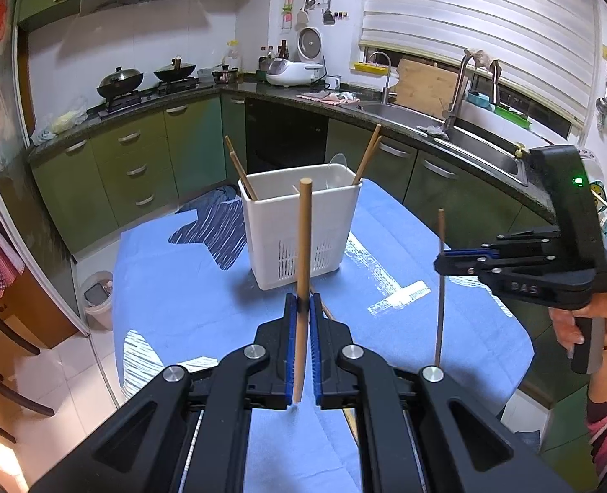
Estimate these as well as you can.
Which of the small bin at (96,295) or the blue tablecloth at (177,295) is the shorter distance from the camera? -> the blue tablecloth
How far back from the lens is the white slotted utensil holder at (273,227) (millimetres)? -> 290 mm
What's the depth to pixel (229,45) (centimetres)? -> 158.2 cm
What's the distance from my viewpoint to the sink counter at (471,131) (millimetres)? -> 986 mm
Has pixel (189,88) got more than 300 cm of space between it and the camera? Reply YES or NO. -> NO
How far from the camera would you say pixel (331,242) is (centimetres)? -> 35.3 cm
